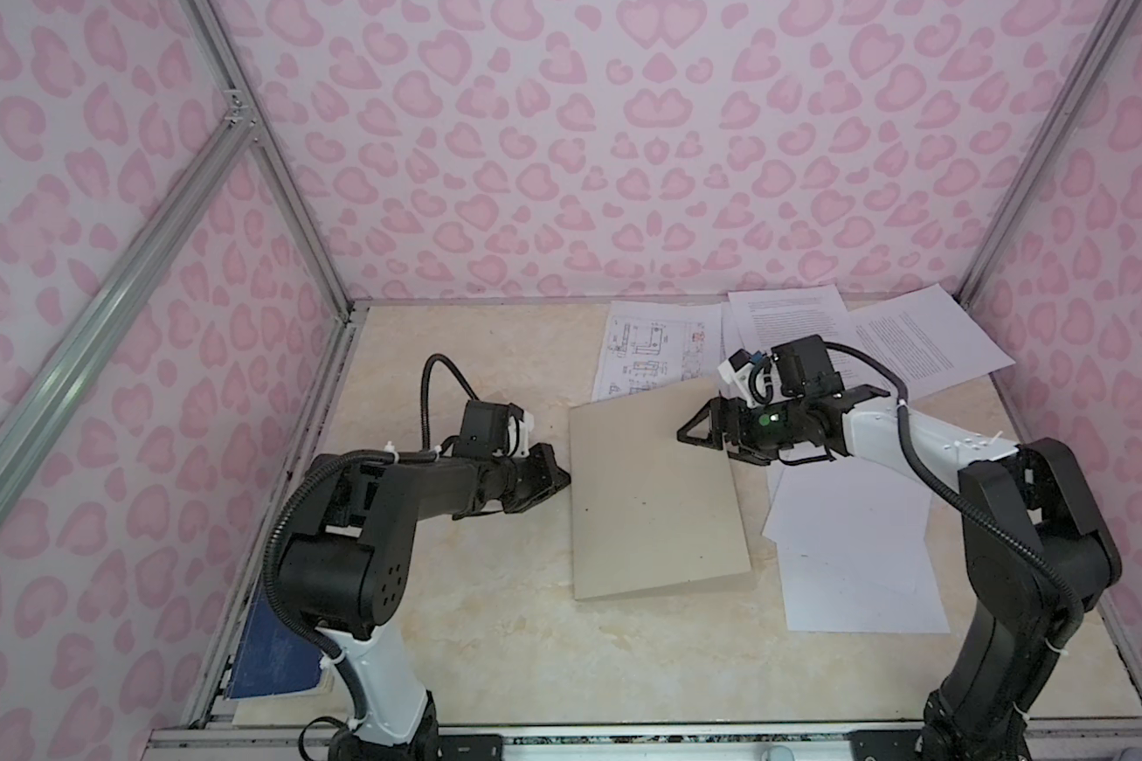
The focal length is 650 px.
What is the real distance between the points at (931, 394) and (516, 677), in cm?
78.3
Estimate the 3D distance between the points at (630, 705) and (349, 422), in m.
0.62
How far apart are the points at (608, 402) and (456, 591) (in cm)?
37.5
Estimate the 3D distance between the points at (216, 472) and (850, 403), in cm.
84.7
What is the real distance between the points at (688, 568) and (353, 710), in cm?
46.4
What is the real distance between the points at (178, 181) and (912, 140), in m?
1.04
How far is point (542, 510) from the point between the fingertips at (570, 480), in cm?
7.0
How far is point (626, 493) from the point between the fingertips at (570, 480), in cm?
8.8
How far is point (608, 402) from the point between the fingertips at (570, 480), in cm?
16.0
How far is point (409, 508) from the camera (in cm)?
53.4
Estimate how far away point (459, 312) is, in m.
1.23
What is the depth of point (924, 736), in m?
0.68
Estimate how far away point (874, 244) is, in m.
1.18
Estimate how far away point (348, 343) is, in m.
1.21
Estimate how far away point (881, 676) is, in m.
0.82
